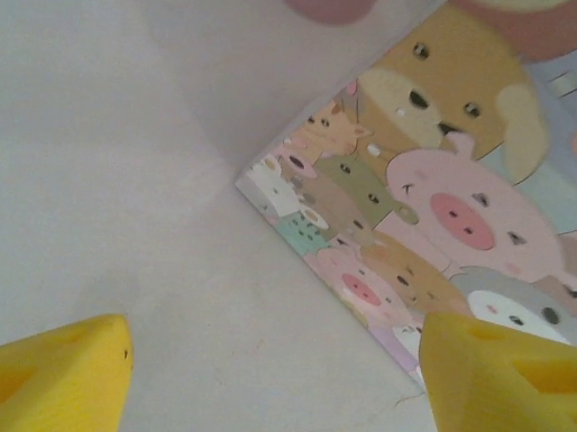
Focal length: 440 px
(1) If the gripper were to line up with the bag located at (449,204), would it shift left or right?
Solution: right
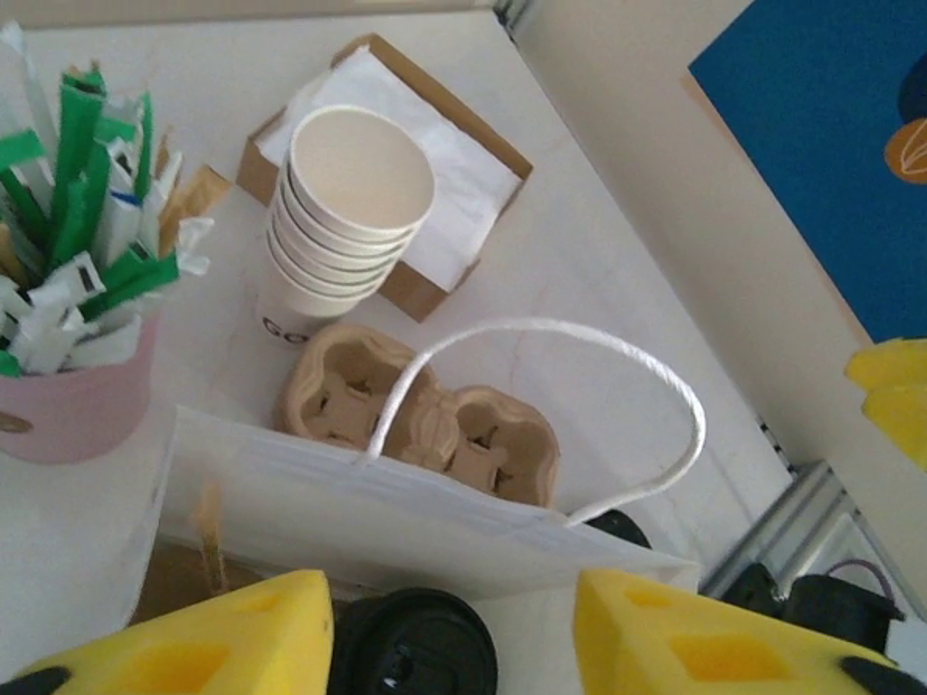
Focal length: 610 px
(2) If the gripper were to line up with the bag located at (412,523), would it shift left or right?
Solution: left
